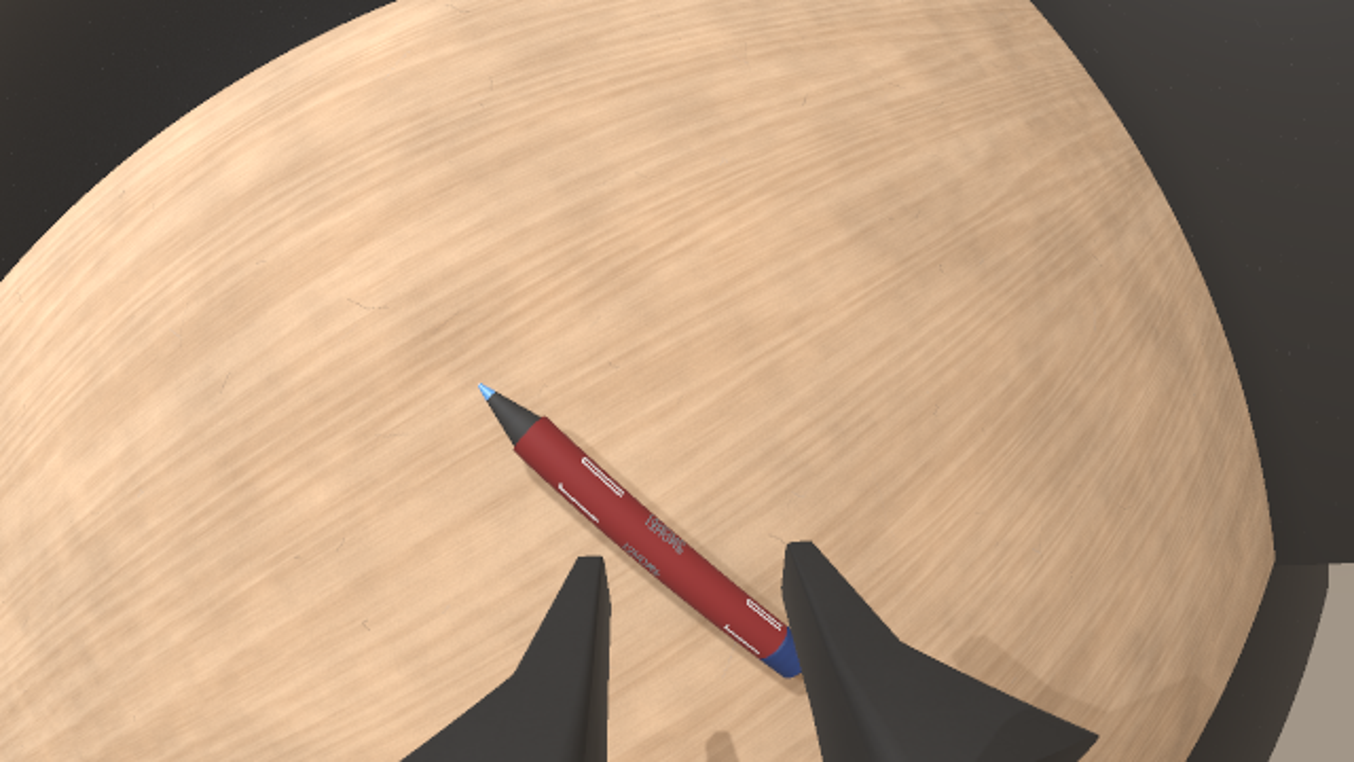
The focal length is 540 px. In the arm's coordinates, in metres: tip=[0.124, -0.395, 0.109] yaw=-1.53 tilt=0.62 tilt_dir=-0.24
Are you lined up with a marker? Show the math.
Marker: at (644, 534)
Where the gripper would land, going straight down: (647, 544)
Gap right in the image: about -0.001 m
Gap up in the image: about 0.003 m
Image right, in the arm's axes = (cos(yaw), sin(yaw)) = (cos(-1.53), sin(-1.53)) = (0.041, -0.999)
Image up, in the arm's axes = (-sin(yaw), cos(yaw)) = (0.999, 0.041)
Move = gap right * image right + gap up * image up = -0.001 * (0.041, -0.999) + 0.003 * (0.999, 0.041) = (0.003, 0.001) m
Goal = tip + move = (0.124, -0.395) + (0.003, 0.001) = (0.127, -0.394) m
Distance to move = sqrt(0.003^2 + 0.001^2) = 0.003 m
Lined up (within 0.02 m)? 0.003 < 0.02, so yes
